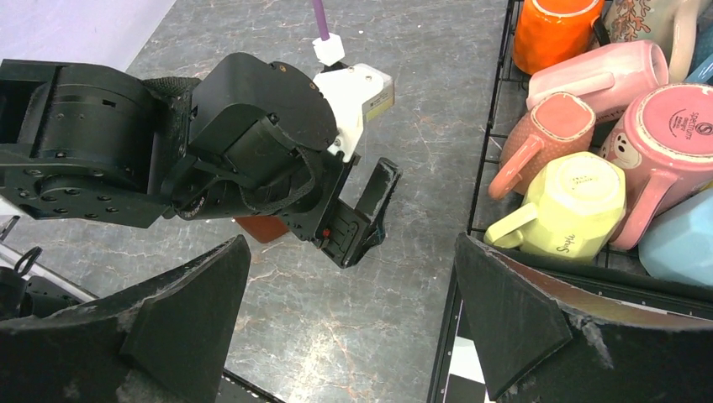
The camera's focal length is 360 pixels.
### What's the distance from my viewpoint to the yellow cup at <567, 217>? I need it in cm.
29.7 cm.

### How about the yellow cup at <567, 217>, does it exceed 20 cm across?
No.

